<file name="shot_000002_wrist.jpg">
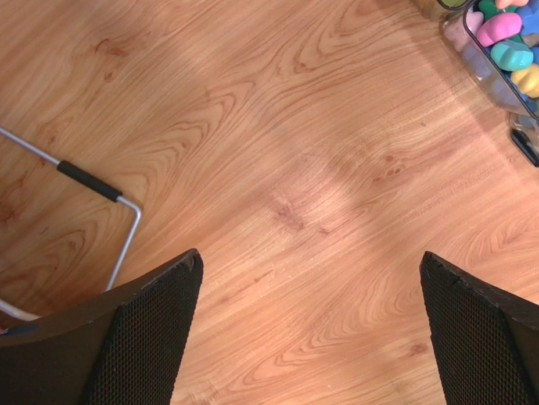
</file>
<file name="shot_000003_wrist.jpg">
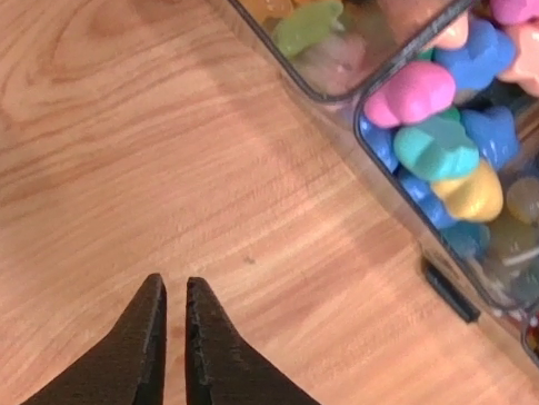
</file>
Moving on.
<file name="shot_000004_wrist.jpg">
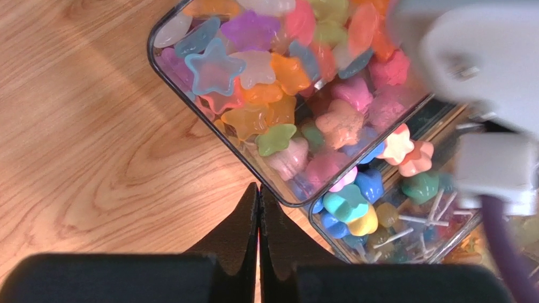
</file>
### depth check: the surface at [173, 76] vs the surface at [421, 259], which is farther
the surface at [421, 259]

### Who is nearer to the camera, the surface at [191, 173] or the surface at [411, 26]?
the surface at [411, 26]

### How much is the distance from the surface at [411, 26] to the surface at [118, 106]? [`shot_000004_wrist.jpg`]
120 millimeters

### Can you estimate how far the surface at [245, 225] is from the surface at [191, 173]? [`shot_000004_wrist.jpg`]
82 millimeters

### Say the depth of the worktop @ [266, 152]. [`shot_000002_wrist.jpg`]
296 millimeters

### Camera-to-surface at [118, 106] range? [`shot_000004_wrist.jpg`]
149 millimeters

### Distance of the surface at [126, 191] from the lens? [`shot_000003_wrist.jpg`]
219 millimeters

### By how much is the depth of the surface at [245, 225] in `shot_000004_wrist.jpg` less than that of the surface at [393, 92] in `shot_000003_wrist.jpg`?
103 millimeters

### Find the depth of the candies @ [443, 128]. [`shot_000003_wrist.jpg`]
209 millimeters

